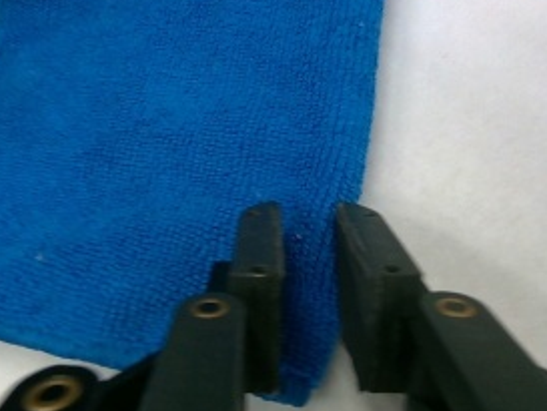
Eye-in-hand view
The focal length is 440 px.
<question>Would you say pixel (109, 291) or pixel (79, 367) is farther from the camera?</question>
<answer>Pixel (109, 291).</answer>
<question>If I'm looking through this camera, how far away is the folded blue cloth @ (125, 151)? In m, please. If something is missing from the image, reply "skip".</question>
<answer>0.14 metres.</answer>
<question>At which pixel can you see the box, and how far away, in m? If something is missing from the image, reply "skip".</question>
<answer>skip</answer>
